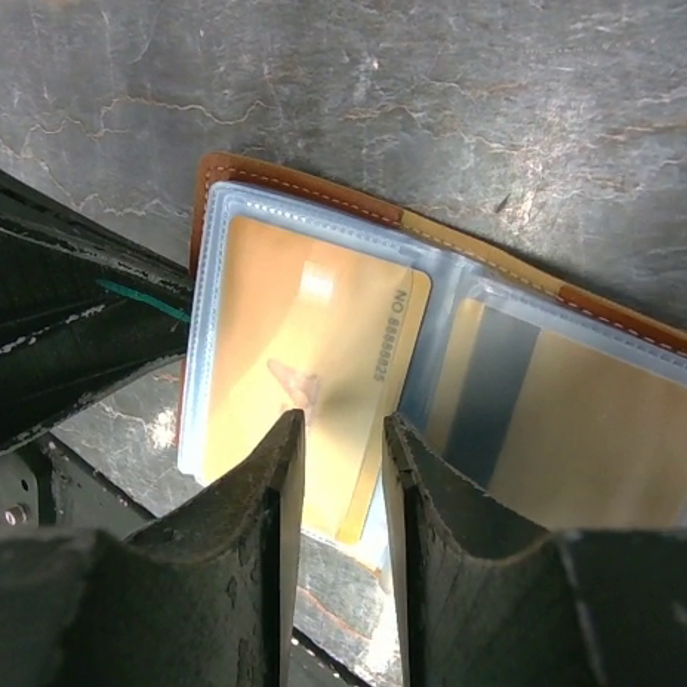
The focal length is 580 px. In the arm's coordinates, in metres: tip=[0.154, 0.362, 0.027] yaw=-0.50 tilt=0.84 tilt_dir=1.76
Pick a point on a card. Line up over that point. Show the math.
Card: at (310, 341)
Where the gripper would land: (342, 425)
Offset right in the picture ~ -0.008 m
Offset up in the picture ~ 0.022 m
Picture right, in the arm's axes = (cos(yaw), sin(yaw)) = (cos(-0.50), sin(-0.50)) = (0.878, -0.479)
Picture up, in the arm's axes = (-sin(yaw), cos(yaw)) = (0.479, 0.878)
Move = offset right * picture right + offset up * picture up = -0.008 * (0.878, -0.479) + 0.022 * (0.479, 0.878) = (0.004, 0.023) m
Target = tip + move = (0.154, 0.362) + (0.004, 0.023) = (0.158, 0.385) m
Distance to move = sqrt(0.004**2 + 0.023**2) = 0.023 m
Lined up before moving (within 0.02 m)? 0.023 >= 0.02, so no
